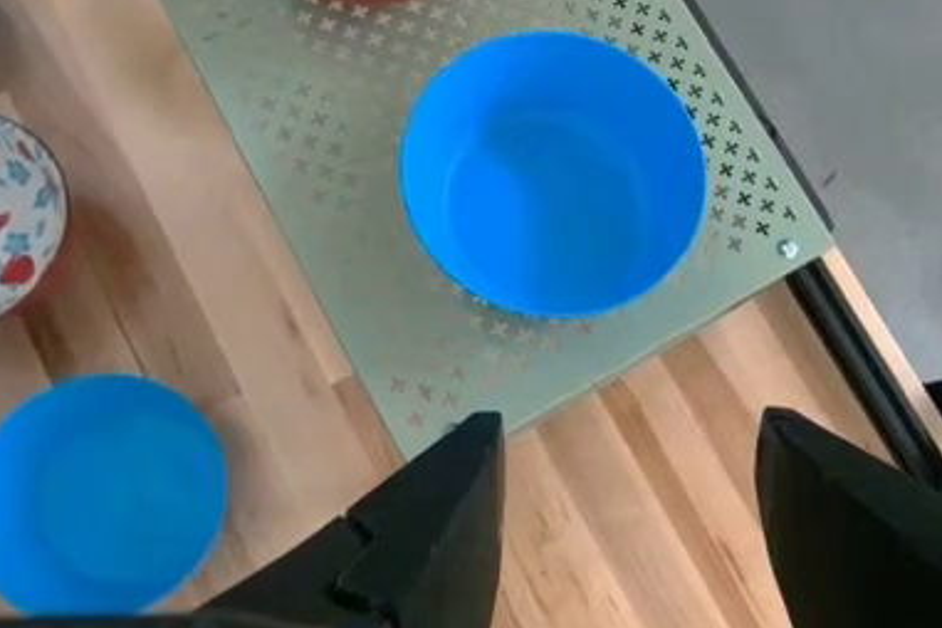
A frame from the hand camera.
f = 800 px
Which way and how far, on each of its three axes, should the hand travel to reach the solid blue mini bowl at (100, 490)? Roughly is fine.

26 cm to the left / 19 cm down / 27 cm forward

